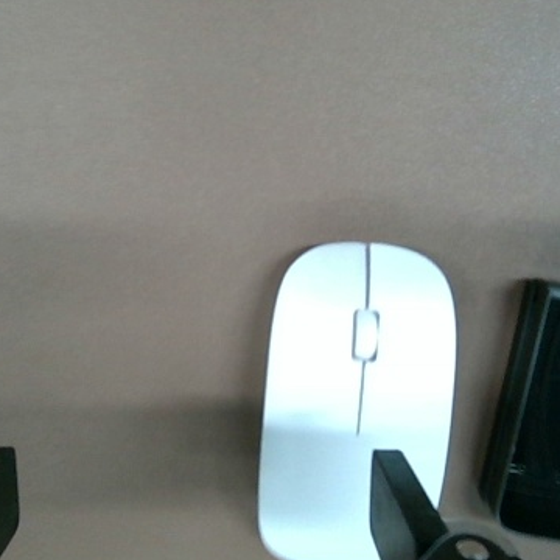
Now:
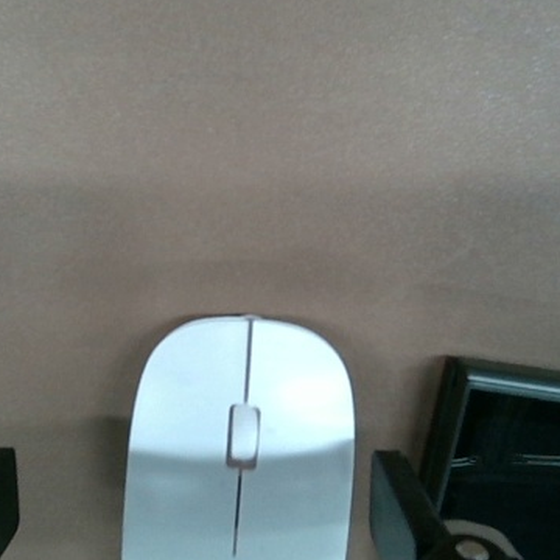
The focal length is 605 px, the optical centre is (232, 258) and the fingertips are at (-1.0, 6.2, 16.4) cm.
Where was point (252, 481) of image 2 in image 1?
[373, 375]
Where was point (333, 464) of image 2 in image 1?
[439, 362]
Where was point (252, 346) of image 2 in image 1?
[371, 262]
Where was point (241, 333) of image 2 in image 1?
[361, 252]
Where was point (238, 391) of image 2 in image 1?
[361, 298]
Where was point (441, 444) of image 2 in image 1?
[524, 350]
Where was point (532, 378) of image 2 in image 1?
out of view
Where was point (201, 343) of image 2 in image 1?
[328, 259]
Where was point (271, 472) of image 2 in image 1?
[388, 367]
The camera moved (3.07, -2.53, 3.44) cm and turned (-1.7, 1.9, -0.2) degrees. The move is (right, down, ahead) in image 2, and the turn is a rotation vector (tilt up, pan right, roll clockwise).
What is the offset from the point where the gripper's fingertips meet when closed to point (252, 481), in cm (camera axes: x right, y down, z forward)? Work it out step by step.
Same point in image 1: (373, 375)
Lens distortion: small
With the camera's turn undone = (373, 375) rotated by (1.7, -1.9, 0.2) degrees = (351, 356)
Parallax in y = 356 - 481 = -125 px
Pixels from centre = 356 - 258 = 98 px
Depth = (focal length * move down - pixels from centre * move ahead) / parallax = (605 * (-2.53) - 98 * 3.44) / (-125) = (-1530.65 - 337.12) / (-125) = -1867.77 / (-125) = 14.9 cm
Right of the camera = (x - centre x) * depth / focal length = (252 - 232) * 14.9 / 605 = 0.5 cm
Down from the camera = (y - centre y) * depth / focal length = (481 - 258) * 14.9 / 605 = 5.5 cm
Offset = (right, down, depth) - fingertips = (0.5, 5.5, 14.9) - (-1.0, 6.2, 16.4) = (1.5, -0.7, -1.5) cm
Is that point where the fingertips would close? yes
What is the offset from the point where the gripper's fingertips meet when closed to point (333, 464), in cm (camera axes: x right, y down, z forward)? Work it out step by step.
Same point in image 1: (439, 362)
Lens distortion: small
With the camera's turn undone = (439, 362) rotated by (1.7, -1.9, 0.2) degrees = (416, 343)
Parallax in y = 343 - 464 = -121 px
Pixels from centre = 343 - 258 = 85 px
Depth = (focal length * move down - pixels from centre * move ahead) / parallax = (605 * (-2.53) - 85 * 3.44) / (-121) = (-1530.65 - 292.4) / (-121) = -1823.05 / (-121) = 15.1 cm
Right of the camera = (x - centre x) * depth / focal length = (333 - 232) * 15.1 / 605 = 2.5 cm
Down from the camera = (y - centre y) * depth / focal length = (464 - 258) * 15.1 / 605 = 5.1 cm
Offset = (right, down, depth) - fingertips = (2.5, 5.1, 15.1) - (-1.0, 6.2, 16.4) = (3.5, -1.1, -1.3) cm
Is that point where the fingertips would close? maybe
